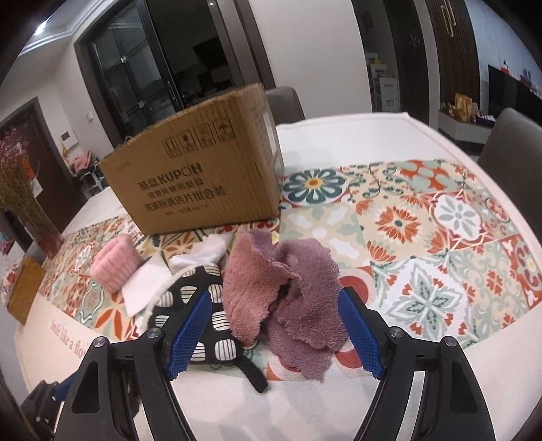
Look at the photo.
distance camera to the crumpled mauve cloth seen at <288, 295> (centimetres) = 15.8
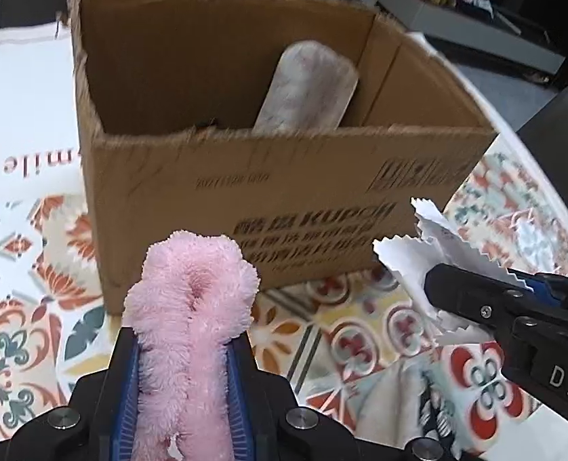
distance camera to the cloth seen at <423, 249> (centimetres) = 18.3
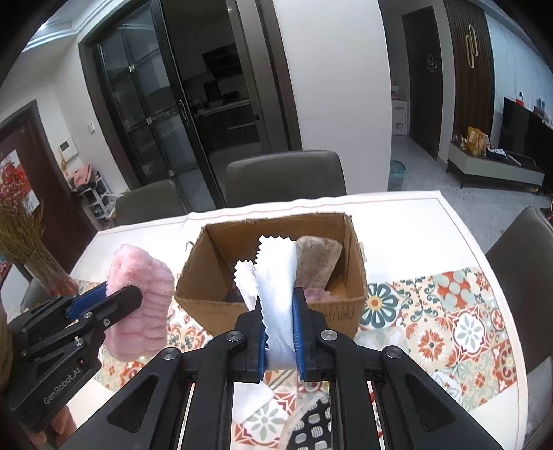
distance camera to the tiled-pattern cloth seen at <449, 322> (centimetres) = 26.8
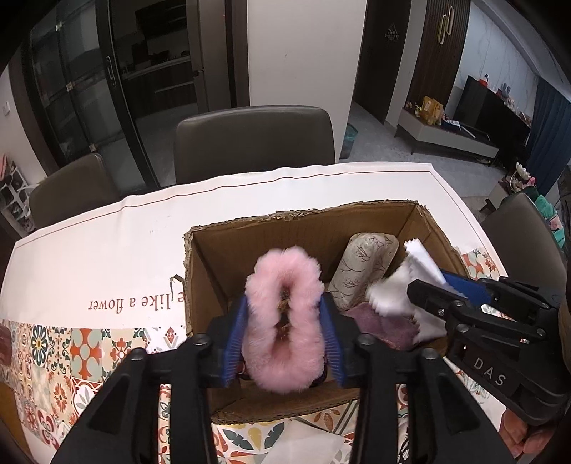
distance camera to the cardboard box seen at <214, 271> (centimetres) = 22.0
